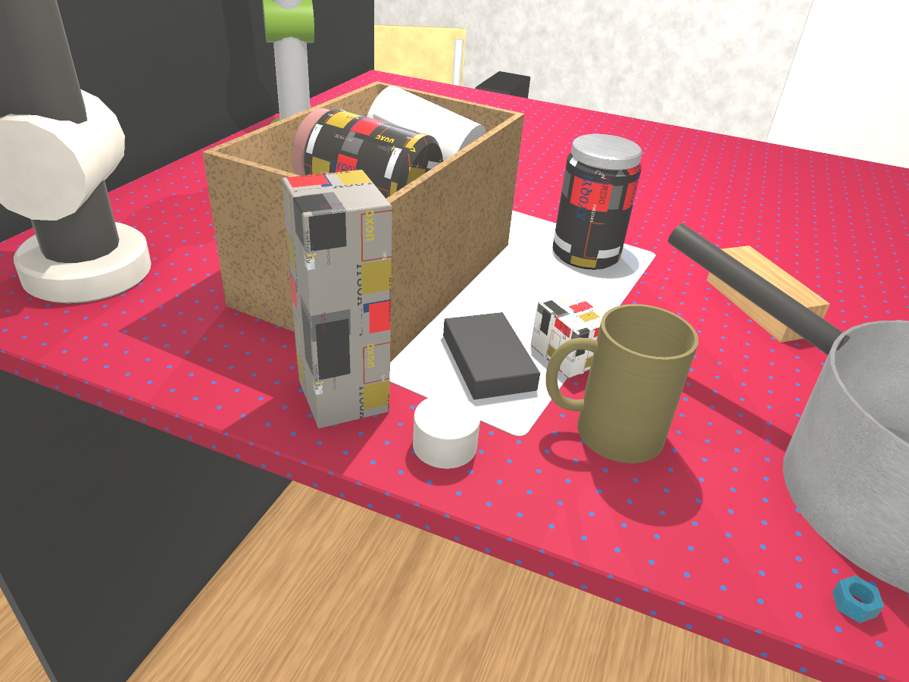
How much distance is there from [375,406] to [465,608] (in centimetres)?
100.5

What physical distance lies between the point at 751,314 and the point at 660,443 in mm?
284

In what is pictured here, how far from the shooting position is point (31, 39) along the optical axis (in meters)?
0.601

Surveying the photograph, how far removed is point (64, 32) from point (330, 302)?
38.5cm

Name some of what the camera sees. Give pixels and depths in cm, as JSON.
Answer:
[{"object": "cylinder", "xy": [445, 431], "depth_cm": 55.2}]

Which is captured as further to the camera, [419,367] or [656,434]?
[419,367]

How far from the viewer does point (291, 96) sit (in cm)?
106.2

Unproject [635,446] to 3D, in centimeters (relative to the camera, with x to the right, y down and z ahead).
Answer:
(15.1, 8.8, 57.3)

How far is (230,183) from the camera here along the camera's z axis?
0.639m

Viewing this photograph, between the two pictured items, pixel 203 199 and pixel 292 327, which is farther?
pixel 203 199

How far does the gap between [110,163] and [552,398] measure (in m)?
0.513

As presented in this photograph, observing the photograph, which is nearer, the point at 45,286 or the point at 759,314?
the point at 45,286

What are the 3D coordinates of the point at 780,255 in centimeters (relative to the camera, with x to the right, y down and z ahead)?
(43.6, -11.4, 91.8)

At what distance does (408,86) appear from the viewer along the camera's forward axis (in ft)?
4.737

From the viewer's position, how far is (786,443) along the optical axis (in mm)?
617

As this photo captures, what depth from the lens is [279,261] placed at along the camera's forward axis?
2.173ft

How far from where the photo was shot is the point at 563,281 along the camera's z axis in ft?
2.702

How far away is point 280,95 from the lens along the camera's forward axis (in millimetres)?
1068
